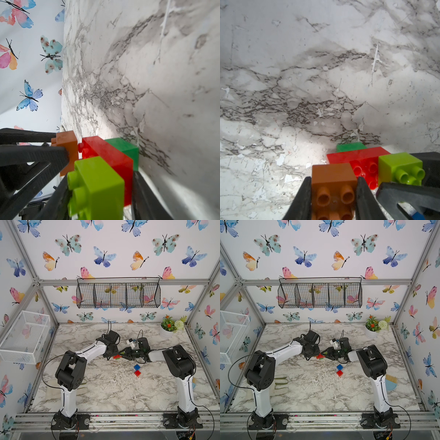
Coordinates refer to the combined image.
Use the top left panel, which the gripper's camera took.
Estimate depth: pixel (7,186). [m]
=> 0.120 meters
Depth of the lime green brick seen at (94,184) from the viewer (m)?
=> 0.062 meters
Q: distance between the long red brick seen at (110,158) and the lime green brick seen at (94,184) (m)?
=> 0.030 meters
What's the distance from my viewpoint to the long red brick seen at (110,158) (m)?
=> 0.091 meters
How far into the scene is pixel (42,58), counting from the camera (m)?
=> 0.559 meters
